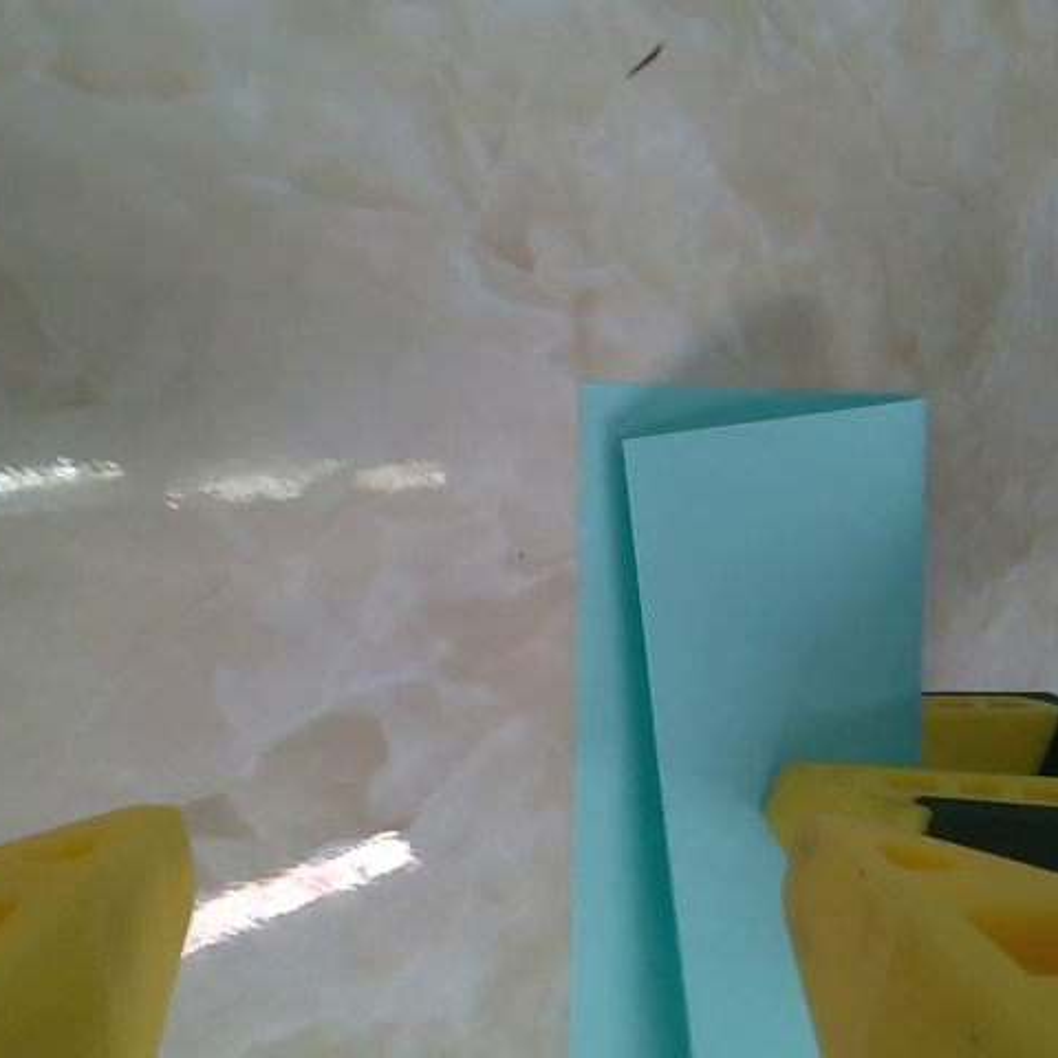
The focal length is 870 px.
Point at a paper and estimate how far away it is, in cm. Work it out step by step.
Location: (750, 523)
Endpoints: (577, 720), (919, 726)
Size in the image = sqrt((919 - 577)**2 + (726 - 720)**2) = 342 px
Actual size ~ 7.9 cm
Depth = focal length * actual size / size in the image = 870 * 7.9 / 342 = 20.1 cm
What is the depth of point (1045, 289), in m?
0.316
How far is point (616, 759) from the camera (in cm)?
19.9
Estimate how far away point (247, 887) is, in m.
0.147
